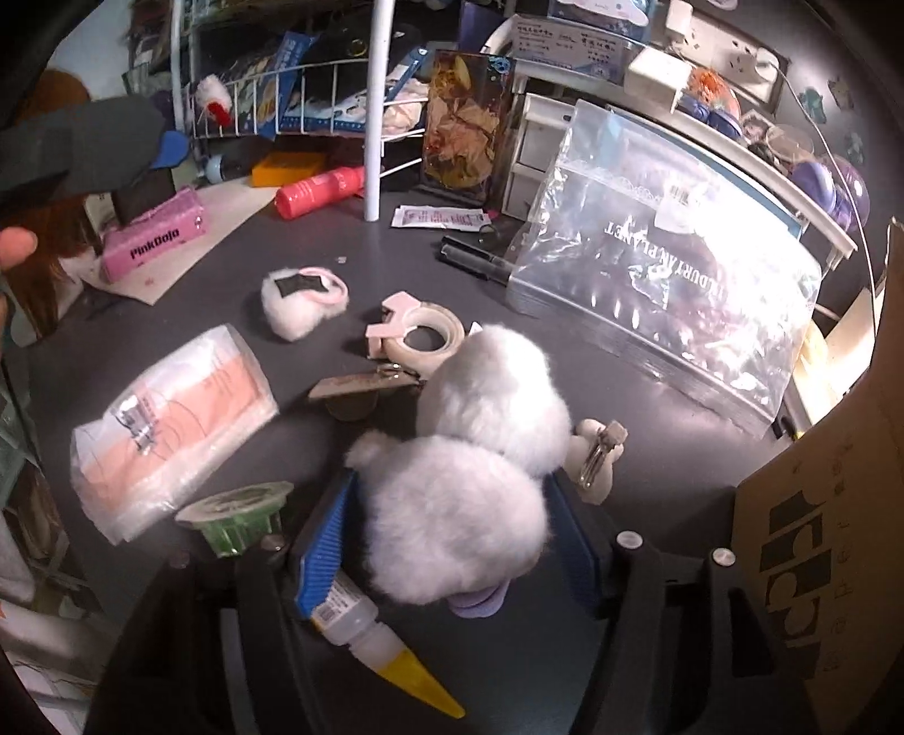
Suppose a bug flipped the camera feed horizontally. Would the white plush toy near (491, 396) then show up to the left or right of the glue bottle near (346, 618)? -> left
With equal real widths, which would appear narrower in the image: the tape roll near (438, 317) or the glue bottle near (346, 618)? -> the tape roll
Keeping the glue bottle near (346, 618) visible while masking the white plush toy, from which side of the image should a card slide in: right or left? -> right
